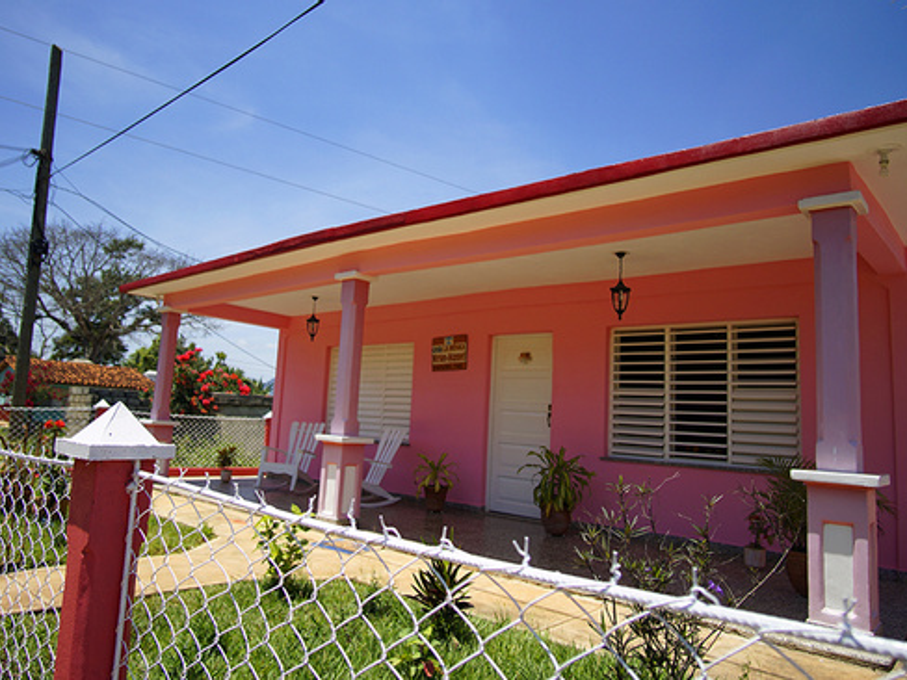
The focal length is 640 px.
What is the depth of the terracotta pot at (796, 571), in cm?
439.1
